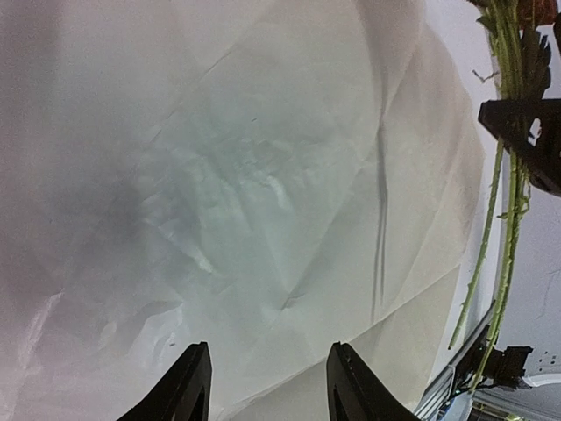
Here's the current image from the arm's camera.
How far into the scene is the spot at pixel x=65, y=332, counting from the camera? Roughly is fine.
Answer:
The spot at pixel x=65, y=332 sits 117 mm from the camera.
How far is the spot at pixel x=115, y=17 from where the picture was taken? Roughly is fine.
Answer:
The spot at pixel x=115, y=17 is at a depth of 119 mm.
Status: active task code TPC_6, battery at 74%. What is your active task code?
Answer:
My active task code is TPC_6.
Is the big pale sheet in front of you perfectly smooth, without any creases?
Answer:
No, the sheet has visible creases and wrinkles.
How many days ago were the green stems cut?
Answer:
I can't tell from the photo when the stems were cut.
Say whether the spot at pixel x=254, y=384 sits closer to the lens than the hanging stems at x=509, y=230 does. Write 1 for yes and 0 for no.
Answer:
0
What's the distance between the hanging stems at x=509, y=230 and the spot at pixel x=65, y=332? Roughly is fine.
Answer:
Measured in 3D, the distance from the hanging stems at x=509, y=230 to the spot at pixel x=65, y=332 is 273 mm.
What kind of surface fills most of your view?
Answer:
A pale, creased, paper-like sheet
